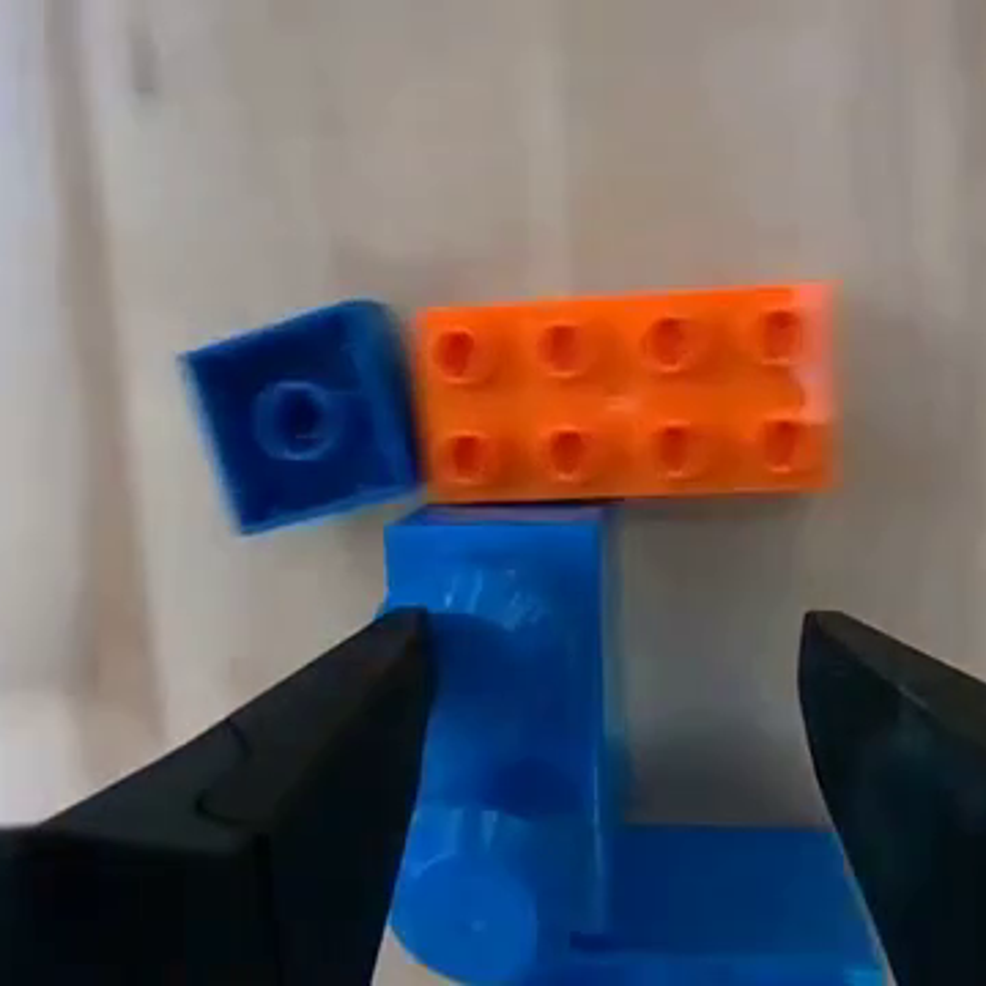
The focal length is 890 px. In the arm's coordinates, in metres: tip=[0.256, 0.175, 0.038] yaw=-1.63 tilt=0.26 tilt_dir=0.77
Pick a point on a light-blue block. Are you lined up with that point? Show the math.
Light-blue block: pixel (502, 727)
Going straight down, the gripper lands at: (636, 619)
Offset right in the image ~ -0.014 m
Offset up in the image ~ -0.010 m
Image right, in the arm's axes = (cos(yaw), sin(yaw)) = (cos(-1.63), sin(-1.63)) = (-0.059, -0.998)
Image up, in the arm's axes = (-sin(yaw), cos(yaw)) = (0.998, -0.059)
Move = offset right * image right + offset up * image up = -0.014 * (-0.059, -0.998) + (-0.010) * (0.998, -0.059) = (-0.009, 0.015) m
New position = tip + move = (0.256, 0.175) + (-0.009, 0.015) = (0.247, 0.190) m
Distance to move = sqrt((-0.009)**2 + 0.015**2) = 0.017 m
Lined up (within 0.02 m)? 0.017 < 0.02, so yes
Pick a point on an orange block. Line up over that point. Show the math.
Orange block: pixel (625, 390)
Going straight down, the gripper lands at: (636, 619)
Offset right in the image ~ -0.002 m
Offset up in the image ~ 0.031 m
Image right, in the arm's axes = (cos(yaw), sin(yaw)) = (cos(-1.63), sin(-1.63)) = (-0.059, -0.998)
Image up, in the arm's axes = (-sin(yaw), cos(yaw)) = (0.998, -0.059)
Move = offset right * image right + offset up * image up = -0.002 * (-0.059, -0.998) + 0.031 * (0.998, -0.059) = (0.031, 0.000) m
New position = tip + move = (0.256, 0.175) + (0.031, 0.000) = (0.287, 0.175) m
Distance to move = sqrt(0.031**2 + 0.000**2) = 0.031 m
Lined up to begin with (within 0.02 m)? 0.031 >= 0.02, so no
